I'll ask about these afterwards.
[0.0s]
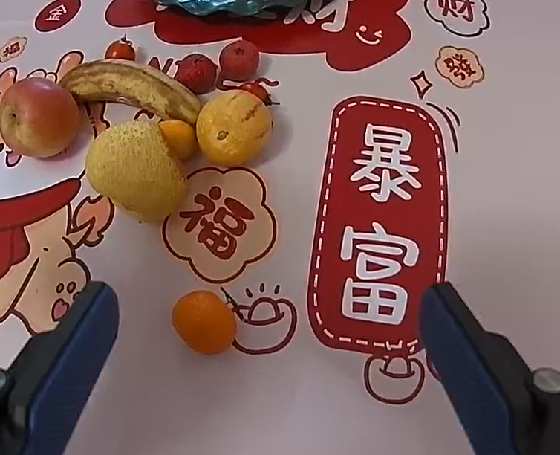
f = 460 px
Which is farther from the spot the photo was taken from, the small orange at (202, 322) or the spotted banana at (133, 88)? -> the spotted banana
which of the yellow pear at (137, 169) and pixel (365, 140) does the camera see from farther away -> pixel (365, 140)
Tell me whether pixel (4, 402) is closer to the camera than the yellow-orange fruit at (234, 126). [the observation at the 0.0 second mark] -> yes
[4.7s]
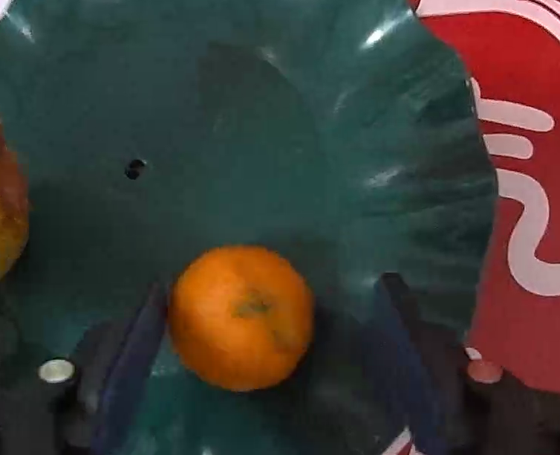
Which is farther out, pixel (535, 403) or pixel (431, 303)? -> pixel (431, 303)
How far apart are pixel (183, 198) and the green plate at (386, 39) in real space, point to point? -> about 9.2 centimeters
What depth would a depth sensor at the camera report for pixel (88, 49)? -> about 17.6 centimeters
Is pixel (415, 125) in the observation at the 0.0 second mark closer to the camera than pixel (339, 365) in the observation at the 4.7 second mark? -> no
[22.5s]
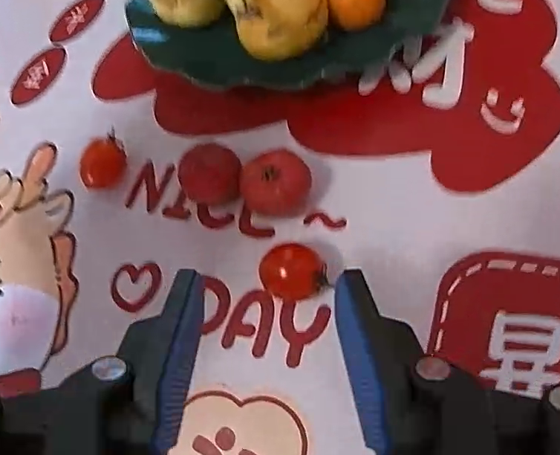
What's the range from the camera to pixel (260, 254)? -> about 22.2 centimeters
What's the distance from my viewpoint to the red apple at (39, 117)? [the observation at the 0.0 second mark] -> about 29.9 centimeters
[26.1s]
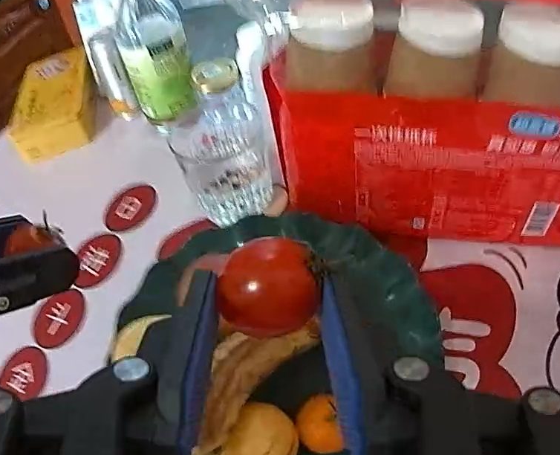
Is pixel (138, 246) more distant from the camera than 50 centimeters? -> no
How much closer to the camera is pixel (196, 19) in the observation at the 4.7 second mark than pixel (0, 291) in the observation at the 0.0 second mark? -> 11.7 centimeters
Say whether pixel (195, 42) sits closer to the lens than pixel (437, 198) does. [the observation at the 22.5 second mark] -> no
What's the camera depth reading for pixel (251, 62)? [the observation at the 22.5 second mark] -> about 25.8 centimeters
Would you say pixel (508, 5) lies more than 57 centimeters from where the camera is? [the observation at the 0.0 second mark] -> no
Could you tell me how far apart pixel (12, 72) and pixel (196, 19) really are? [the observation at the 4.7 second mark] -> about 8.9 centimeters
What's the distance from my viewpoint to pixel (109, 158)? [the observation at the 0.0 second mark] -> about 26.6 centimeters
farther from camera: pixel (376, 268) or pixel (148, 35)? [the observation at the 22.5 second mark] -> pixel (148, 35)
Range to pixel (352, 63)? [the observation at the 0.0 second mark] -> about 38.4 centimeters
